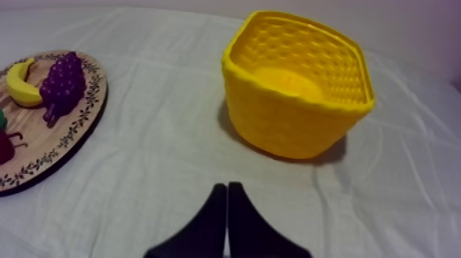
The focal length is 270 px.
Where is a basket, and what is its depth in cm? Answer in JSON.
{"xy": [300, 97], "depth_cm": 24.5}
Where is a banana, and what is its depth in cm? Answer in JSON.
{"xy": [25, 93], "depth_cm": 29.5}
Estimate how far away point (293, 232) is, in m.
0.261
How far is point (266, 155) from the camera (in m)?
0.328
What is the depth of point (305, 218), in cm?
27.4
